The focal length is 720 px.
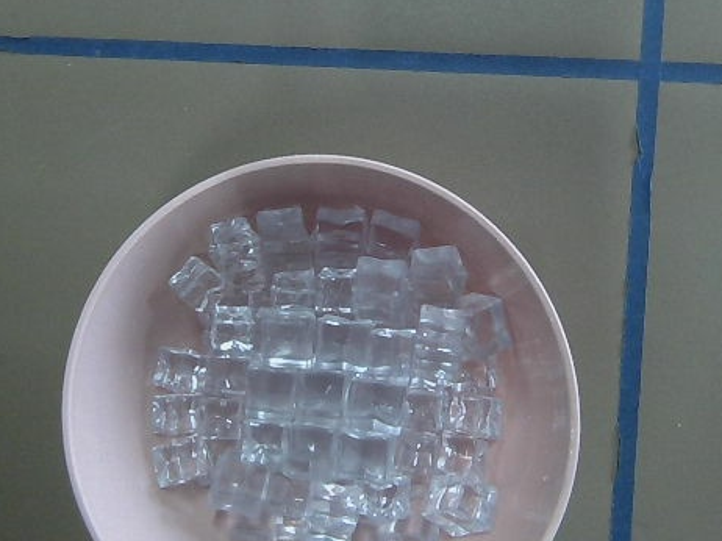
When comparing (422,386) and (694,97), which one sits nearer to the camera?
(422,386)

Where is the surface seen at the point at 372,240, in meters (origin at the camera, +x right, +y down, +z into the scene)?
(0.005, -0.014, 0.334)

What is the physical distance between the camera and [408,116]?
1.229 ft

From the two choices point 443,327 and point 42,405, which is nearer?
point 443,327

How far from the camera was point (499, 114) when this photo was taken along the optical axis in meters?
0.370

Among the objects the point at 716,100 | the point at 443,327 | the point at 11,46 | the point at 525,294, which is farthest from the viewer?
the point at 11,46

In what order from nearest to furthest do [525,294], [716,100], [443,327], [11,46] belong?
[525,294], [443,327], [716,100], [11,46]

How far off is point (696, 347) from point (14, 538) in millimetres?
374

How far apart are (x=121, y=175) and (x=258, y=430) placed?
0.527 feet

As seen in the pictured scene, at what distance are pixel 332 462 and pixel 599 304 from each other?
15.5cm

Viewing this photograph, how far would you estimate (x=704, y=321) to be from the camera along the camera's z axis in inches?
14.22

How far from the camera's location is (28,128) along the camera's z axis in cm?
39.7

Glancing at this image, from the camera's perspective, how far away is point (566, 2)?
365 mm

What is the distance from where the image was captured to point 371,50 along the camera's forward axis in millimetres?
376

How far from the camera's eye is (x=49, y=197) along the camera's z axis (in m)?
0.396

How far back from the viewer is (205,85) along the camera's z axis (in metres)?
0.386

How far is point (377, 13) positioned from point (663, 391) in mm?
243

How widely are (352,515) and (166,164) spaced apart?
0.204 meters

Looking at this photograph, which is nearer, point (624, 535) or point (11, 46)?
point (624, 535)

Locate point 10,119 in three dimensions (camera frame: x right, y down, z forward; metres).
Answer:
(-0.193, -0.083, 0.398)

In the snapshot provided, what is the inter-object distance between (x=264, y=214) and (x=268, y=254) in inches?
0.71

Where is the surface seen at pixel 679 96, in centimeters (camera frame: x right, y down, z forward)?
(16.1, -8.8, 36.0)

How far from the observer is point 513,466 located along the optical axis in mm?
326
